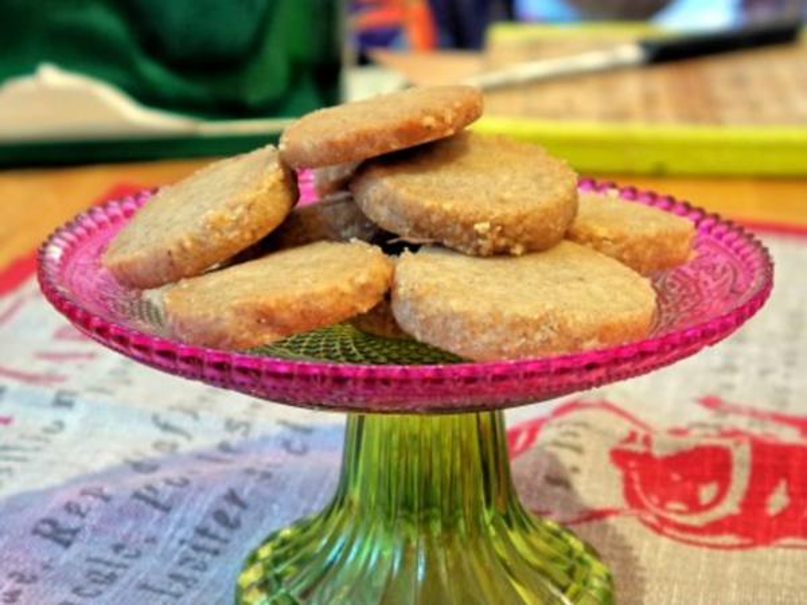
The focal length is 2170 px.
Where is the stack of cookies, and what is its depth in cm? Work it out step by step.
Position in the image: (402, 239)
Endpoints: (120, 231), (689, 248)
Size in pixels = √((689 - 120)² + (248 - 231)²) = 569 px
True size ≈ 13.6 cm
Distance from the camera = focal length · true size / size in pixels = 2170 · 13.6 / 569 = 51.9 cm
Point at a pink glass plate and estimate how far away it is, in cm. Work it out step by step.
Position in the image: (416, 389)
Endpoints: (77, 324), (765, 297)
Size in pixels = √((765 - 77)² + (324 - 297)²) = 689 px
True size ≈ 15.8 cm
Distance from the camera = focal length · true size / size in pixels = 2170 · 15.8 / 689 = 49.8 cm
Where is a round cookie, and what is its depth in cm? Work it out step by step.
Position in the image: (519, 301)
Endpoints: (393, 299), (654, 304)
Size in pixels = √((654 - 393)² + (304 - 299)²) = 261 px
True size ≈ 6.0 cm
Distance from the camera = focal length · true size / size in pixels = 2170 · 6.0 / 261 = 49.9 cm
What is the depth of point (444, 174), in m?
0.528
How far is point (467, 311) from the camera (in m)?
0.491
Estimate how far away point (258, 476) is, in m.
0.660
